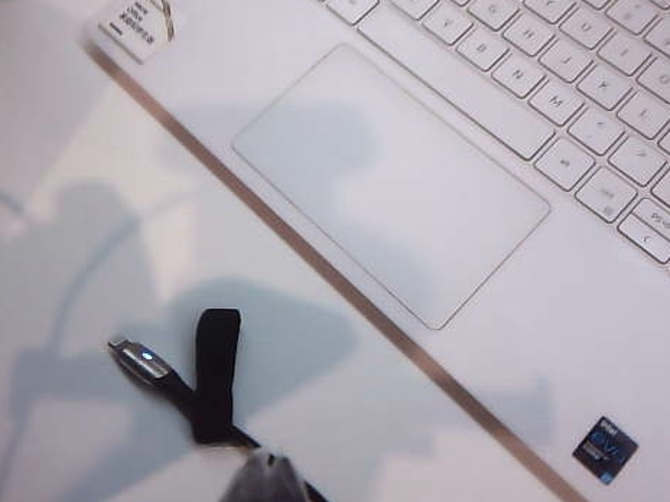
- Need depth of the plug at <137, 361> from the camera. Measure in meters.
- It's about 0.242 meters away.
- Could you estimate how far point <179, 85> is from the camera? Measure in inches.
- That's 10.9 inches.
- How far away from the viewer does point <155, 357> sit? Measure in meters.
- Looks like 0.244 meters.
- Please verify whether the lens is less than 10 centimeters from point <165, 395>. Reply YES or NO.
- NO.
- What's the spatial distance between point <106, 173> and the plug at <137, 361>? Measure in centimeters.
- It comes to 8.3 centimeters.
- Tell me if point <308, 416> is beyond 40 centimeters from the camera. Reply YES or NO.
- NO.
